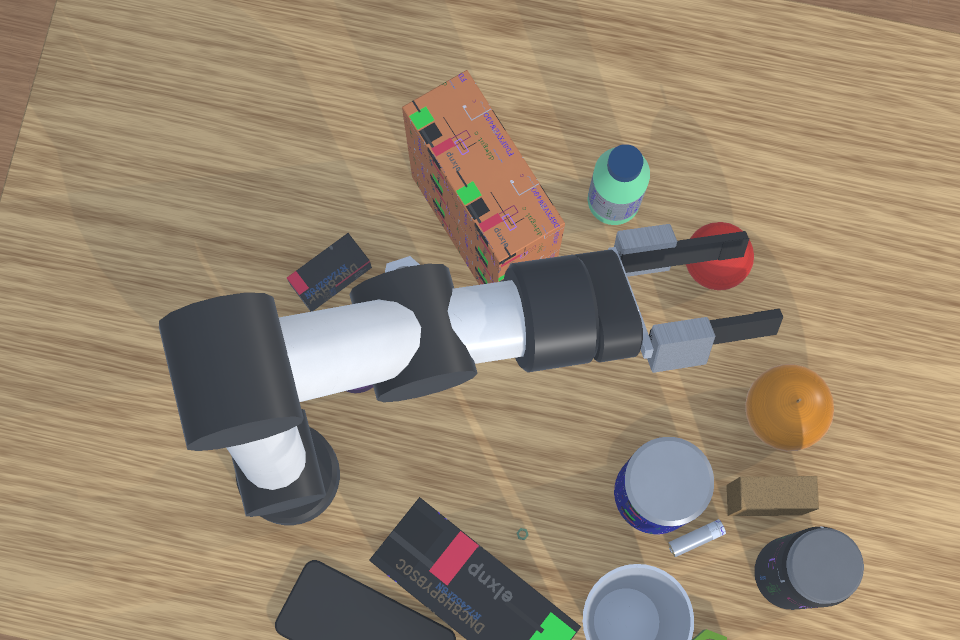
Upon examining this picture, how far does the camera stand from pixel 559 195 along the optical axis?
1424 millimetres

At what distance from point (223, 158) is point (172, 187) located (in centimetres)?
5.4

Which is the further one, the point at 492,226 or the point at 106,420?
the point at 106,420

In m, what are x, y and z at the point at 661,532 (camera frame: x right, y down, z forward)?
(0.158, 0.185, 1.331)

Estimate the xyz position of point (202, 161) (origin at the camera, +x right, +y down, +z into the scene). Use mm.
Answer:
(-259, -148, 1431)

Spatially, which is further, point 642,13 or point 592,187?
point 642,13

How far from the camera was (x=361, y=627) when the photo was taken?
4.384ft

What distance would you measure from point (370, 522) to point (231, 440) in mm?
498

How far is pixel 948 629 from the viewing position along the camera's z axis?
134.4 centimetres

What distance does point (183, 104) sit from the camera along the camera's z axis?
144.2 centimetres

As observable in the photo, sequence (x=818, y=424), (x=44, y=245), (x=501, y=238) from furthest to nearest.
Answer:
(x=44, y=245), (x=818, y=424), (x=501, y=238)

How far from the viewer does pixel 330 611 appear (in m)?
1.34

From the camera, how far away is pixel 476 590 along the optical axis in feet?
3.77

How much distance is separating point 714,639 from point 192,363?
650 millimetres

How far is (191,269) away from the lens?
4.625ft

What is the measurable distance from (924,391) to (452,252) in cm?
44.7

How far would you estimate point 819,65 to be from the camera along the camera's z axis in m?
1.45
